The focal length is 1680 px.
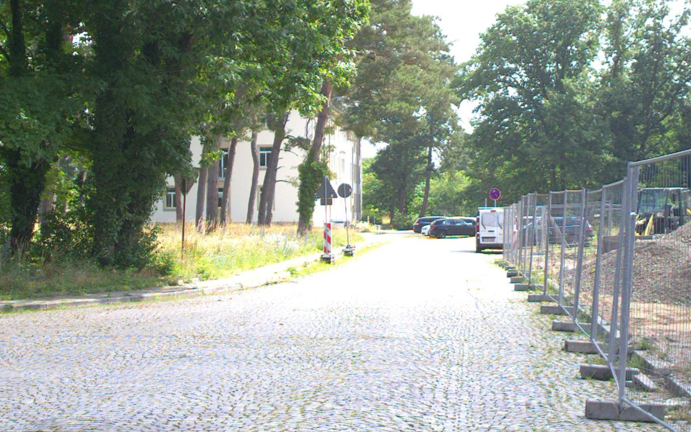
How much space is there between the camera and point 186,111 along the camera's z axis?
35786 mm

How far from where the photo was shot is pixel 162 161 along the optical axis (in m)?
36.2

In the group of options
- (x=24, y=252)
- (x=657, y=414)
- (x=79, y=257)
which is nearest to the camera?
(x=657, y=414)

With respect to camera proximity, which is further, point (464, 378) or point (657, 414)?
point (464, 378)

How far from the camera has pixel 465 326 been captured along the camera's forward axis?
2278cm

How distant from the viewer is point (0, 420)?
12.4 metres

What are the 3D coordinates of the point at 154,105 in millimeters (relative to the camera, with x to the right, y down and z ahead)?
(-3974, -2281, 34887)

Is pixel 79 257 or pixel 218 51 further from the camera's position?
pixel 79 257

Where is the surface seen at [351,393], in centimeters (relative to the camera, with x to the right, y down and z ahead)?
(5, 148, 1417)

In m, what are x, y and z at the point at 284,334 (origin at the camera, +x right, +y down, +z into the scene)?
(-0.77, 1.49, 21.14)

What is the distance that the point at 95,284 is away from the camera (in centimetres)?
3401

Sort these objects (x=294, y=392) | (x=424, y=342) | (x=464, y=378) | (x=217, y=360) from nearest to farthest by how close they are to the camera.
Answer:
(x=294, y=392), (x=464, y=378), (x=217, y=360), (x=424, y=342)

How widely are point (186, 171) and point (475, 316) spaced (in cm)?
1345

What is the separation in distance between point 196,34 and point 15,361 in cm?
2090

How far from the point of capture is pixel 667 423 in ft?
42.0

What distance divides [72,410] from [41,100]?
2139 centimetres

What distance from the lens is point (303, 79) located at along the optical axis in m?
36.3

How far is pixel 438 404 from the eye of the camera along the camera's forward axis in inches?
537

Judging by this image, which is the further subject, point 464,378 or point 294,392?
point 464,378

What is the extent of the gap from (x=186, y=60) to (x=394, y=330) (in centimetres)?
1741

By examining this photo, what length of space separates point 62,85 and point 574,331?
15.6 meters

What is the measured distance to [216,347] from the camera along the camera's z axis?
61.2 ft

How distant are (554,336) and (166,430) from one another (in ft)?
34.7
